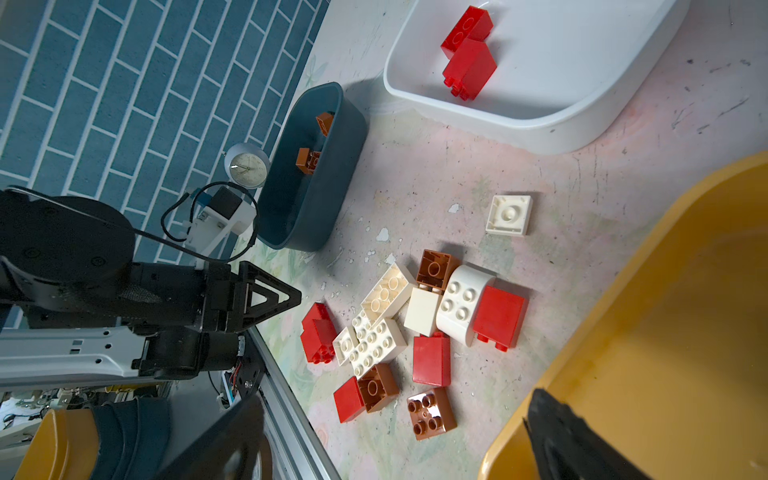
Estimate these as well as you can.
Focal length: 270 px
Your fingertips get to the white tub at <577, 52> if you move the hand 16.9 centimeters to the right, 12.7 centimeters up and 22.4 centimeters forward.
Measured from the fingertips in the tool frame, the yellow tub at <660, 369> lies 16.3 centimeters to the right, 4.4 centimeters down and 5.1 centimeters forward.
